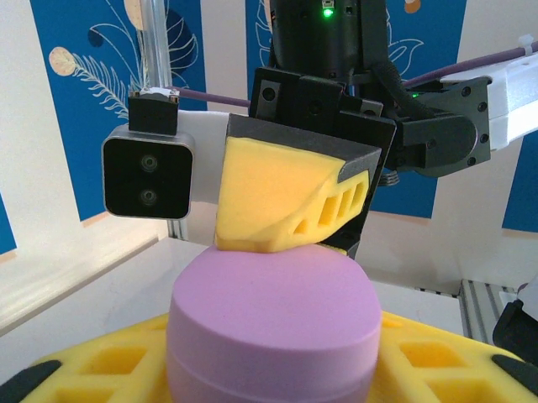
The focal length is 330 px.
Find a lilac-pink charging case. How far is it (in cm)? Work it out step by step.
Pixel: (281, 327)
Edge pixels: (168, 324), (380, 324)
Apparent size = 380 − 168 = 212 px
True size ≈ 3.8 cm
Depth = focal length × true size ÷ apparent size = 330 × 3.8 ÷ 212 = 5.9 cm
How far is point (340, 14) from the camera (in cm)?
18.8
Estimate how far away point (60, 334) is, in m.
0.545
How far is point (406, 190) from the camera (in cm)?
67.9
